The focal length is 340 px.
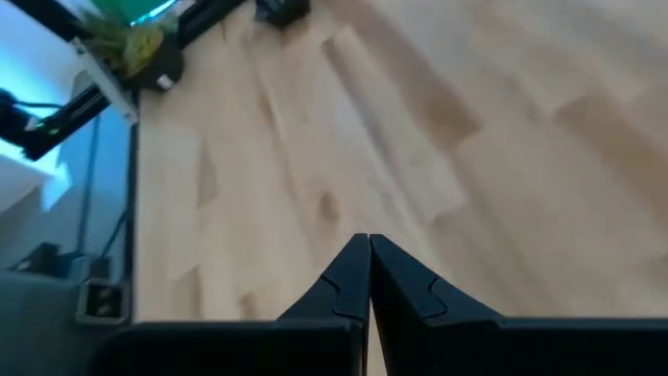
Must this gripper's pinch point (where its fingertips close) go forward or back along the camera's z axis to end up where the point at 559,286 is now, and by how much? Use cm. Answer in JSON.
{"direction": "forward", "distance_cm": 10.8}

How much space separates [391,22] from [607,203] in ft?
0.939

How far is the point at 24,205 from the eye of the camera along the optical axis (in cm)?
237.5

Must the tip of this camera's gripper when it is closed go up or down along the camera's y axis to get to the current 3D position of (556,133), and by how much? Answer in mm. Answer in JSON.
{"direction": "up", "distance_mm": 62}

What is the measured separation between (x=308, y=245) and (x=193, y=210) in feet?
0.567

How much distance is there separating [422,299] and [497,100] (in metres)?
0.275

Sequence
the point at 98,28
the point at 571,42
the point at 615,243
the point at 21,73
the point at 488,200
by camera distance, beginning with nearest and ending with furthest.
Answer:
the point at 615,243
the point at 488,200
the point at 571,42
the point at 98,28
the point at 21,73

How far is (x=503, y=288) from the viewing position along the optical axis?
0.757 feet

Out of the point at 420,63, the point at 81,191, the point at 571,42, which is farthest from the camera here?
the point at 81,191

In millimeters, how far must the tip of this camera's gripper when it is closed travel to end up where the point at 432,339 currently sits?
58

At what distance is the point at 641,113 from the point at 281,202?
1.000 ft

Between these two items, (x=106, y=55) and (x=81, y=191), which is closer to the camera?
(x=106, y=55)

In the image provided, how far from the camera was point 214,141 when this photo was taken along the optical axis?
0.439m

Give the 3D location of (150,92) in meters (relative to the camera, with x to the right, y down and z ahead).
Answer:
(-0.329, -0.168, 0.580)

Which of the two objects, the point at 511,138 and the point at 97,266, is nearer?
the point at 511,138

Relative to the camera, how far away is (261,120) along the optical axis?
0.416 meters

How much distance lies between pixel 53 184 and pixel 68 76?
83.6 centimetres

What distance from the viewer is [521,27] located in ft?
1.017

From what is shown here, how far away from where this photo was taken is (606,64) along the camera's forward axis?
263 millimetres

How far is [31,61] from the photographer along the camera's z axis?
234.5 cm

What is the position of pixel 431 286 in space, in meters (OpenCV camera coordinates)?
(0.019, 0.020, 0.069)

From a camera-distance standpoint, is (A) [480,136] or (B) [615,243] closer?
(B) [615,243]

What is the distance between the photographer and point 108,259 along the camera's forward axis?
0.401 m

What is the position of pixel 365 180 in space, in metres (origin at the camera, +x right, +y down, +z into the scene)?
(0.024, -0.008, 0.314)

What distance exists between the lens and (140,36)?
0.497 meters

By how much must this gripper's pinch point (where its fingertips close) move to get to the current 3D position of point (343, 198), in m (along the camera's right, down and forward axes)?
(-0.007, -0.009, 0.207)
